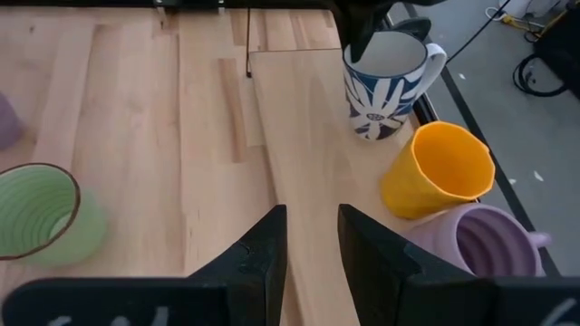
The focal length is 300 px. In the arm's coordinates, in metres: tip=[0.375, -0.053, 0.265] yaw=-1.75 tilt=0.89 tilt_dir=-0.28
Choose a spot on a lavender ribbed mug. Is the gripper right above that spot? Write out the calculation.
Lavender ribbed mug: at (474, 235)
Where the gripper would land: (266, 296)
Gap right in the picture ~ 0.203 m
Gap up in the picture ~ 0.049 m
Picture right, in the arm's axes = (cos(yaw), sin(yaw)) = (cos(-1.75), sin(-1.75)) = (-0.178, -0.984)
Picture up, in the arm's axes = (-sin(yaw), cos(yaw)) = (0.984, -0.178)
Move = gap right * picture right + gap up * picture up = 0.203 * (-0.178, -0.984) + 0.049 * (0.984, -0.178) = (0.012, -0.208) m
Target = tip + move = (0.375, -0.053) + (0.012, -0.208) = (0.387, -0.261) m
Distance to move = sqrt(0.012**2 + (-0.208)**2) = 0.208 m
Lined up (within 0.02 m)? 0.208 >= 0.02, so no
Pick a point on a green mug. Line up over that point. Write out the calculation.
Green mug: at (53, 222)
Where the gripper would land: (266, 296)
Gap right in the picture ~ -0.247 m
Gap up in the picture ~ 0.070 m
Picture right, in the arm's axes = (cos(yaw), sin(yaw)) = (cos(-1.75), sin(-1.75)) = (-0.178, -0.984)
Picture up, in the arm's axes = (-sin(yaw), cos(yaw)) = (0.984, -0.178)
Move = gap right * picture right + gap up * picture up = -0.247 * (-0.178, -0.984) + 0.070 * (0.984, -0.178) = (0.113, 0.231) m
Target = tip + move = (0.375, -0.053) + (0.113, 0.231) = (0.488, 0.178) m
Distance to move = sqrt(0.113**2 + 0.231**2) = 0.257 m
Lined up to begin with (within 0.02 m)? 0.257 >= 0.02, so no
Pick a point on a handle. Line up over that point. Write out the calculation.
Handle: at (436, 52)
Where the gripper would land: (266, 296)
Gap right in the picture ~ 0.154 m
Gap up in the picture ~ 0.214 m
Picture right, in the arm's axes = (cos(yaw), sin(yaw)) = (cos(-1.75), sin(-1.75)) = (-0.178, -0.984)
Picture up, in the arm's axes = (-sin(yaw), cos(yaw)) = (0.984, -0.178)
Move = gap right * picture right + gap up * picture up = 0.154 * (-0.178, -0.984) + 0.214 * (0.984, -0.178) = (0.183, -0.190) m
Target = tip + move = (0.375, -0.053) + (0.183, -0.190) = (0.558, -0.243) m
Distance to move = sqrt(0.183**2 + (-0.190)**2) = 0.264 m
Lined up to begin with (within 0.02 m)? 0.264 >= 0.02, so no
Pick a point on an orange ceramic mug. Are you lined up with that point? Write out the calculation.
Orange ceramic mug: at (456, 184)
Where the gripper would land: (266, 296)
Gap right in the picture ~ 0.203 m
Gap up in the picture ~ 0.109 m
Picture right, in the arm's axes = (cos(yaw), sin(yaw)) = (cos(-1.75), sin(-1.75)) = (-0.178, -0.984)
Picture up, in the arm's axes = (-sin(yaw), cos(yaw)) = (0.984, -0.178)
Move = gap right * picture right + gap up * picture up = 0.203 * (-0.178, -0.984) + 0.109 * (0.984, -0.178) = (0.071, -0.219) m
Target = tip + move = (0.375, -0.053) + (0.071, -0.219) = (0.446, -0.272) m
Distance to move = sqrt(0.071**2 + (-0.219)**2) = 0.230 m
Lined up (within 0.02 m)? 0.230 >= 0.02, so no
